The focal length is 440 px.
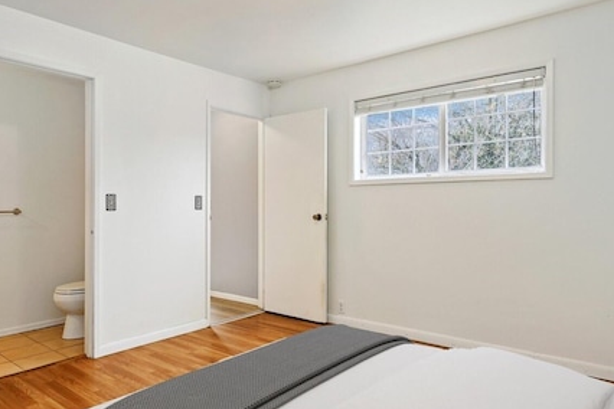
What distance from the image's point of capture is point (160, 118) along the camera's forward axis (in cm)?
367

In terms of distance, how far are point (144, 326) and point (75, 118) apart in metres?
2.18

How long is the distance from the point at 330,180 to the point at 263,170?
2.73 feet

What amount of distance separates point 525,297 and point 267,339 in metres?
2.02

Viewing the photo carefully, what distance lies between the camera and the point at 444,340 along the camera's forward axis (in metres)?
3.62

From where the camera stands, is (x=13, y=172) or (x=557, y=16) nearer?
(x=557, y=16)

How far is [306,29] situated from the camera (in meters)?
3.23

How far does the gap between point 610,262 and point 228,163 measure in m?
3.84

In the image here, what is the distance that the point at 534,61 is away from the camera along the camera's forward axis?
3235mm

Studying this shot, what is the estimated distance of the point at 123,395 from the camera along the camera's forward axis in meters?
2.59

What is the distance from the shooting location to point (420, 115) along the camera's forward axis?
387cm

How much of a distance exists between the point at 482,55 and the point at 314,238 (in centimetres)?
207

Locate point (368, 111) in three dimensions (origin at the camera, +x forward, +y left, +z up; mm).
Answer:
(4069, -544, 847)

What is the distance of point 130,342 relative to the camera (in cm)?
341

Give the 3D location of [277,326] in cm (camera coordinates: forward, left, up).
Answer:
(420, 29, -116)

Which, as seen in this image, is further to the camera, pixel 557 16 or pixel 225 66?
pixel 225 66

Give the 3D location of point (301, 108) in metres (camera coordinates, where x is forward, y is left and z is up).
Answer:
(4.51, 0.06, 0.98)

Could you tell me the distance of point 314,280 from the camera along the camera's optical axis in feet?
14.0

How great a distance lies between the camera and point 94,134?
3194mm

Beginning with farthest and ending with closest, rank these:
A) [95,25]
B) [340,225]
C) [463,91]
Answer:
[340,225] > [463,91] > [95,25]

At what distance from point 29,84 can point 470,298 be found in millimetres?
4192

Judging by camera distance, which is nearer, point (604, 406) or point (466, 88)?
point (604, 406)

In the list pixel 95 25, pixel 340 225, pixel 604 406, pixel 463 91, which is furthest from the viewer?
pixel 340 225
